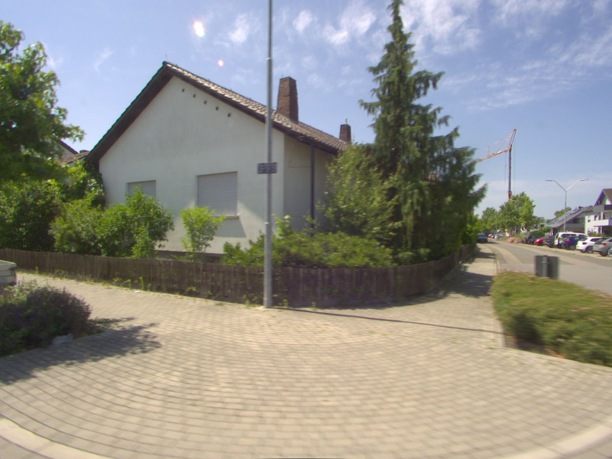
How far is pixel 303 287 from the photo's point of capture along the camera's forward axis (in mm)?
7297

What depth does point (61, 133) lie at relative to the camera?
634 cm

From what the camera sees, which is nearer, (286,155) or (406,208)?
(406,208)

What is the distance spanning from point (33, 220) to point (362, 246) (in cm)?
1399

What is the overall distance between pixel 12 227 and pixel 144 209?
717 cm

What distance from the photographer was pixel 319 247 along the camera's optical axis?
7593 millimetres

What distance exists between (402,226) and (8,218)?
14.7 meters

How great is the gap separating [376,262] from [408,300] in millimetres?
1134

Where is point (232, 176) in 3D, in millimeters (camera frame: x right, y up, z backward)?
(-2286, 1599, -11744)

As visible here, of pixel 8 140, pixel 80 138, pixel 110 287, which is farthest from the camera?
pixel 110 287

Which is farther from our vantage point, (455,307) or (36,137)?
(455,307)

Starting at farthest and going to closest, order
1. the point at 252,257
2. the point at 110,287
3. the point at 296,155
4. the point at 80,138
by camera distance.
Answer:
the point at 296,155 > the point at 110,287 > the point at 252,257 > the point at 80,138

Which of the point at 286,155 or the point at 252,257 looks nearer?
the point at 252,257

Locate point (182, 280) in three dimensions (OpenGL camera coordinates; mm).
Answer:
(-2782, -1097, -8416)

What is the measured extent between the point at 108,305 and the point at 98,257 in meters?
3.52

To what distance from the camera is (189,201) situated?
41.8 feet

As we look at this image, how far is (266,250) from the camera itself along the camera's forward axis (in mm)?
8499

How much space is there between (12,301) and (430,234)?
915cm

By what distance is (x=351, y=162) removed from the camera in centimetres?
934

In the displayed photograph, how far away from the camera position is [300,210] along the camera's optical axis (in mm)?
11291

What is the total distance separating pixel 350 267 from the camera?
24.3ft

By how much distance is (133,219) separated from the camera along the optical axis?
11179mm

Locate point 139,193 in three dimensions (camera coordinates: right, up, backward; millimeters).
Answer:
(-5333, 1106, -11982)
